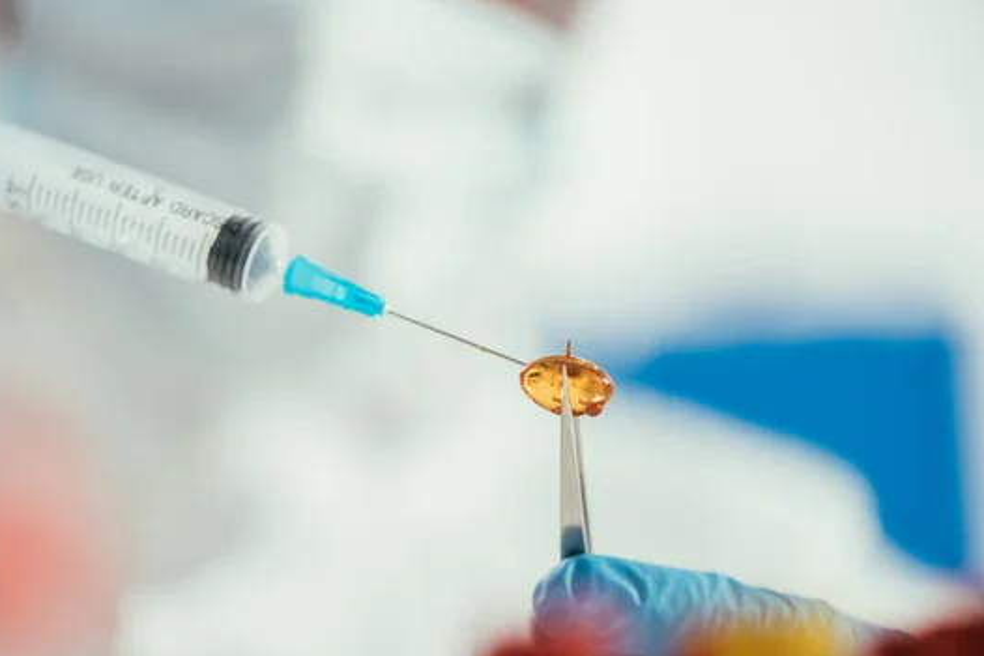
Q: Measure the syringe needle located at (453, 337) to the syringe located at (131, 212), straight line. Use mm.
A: 67 millimeters
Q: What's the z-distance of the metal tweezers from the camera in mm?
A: 326 millimeters
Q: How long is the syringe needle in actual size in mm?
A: 29 millimeters
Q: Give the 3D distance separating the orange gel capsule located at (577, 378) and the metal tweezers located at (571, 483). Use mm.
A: 20 millimeters
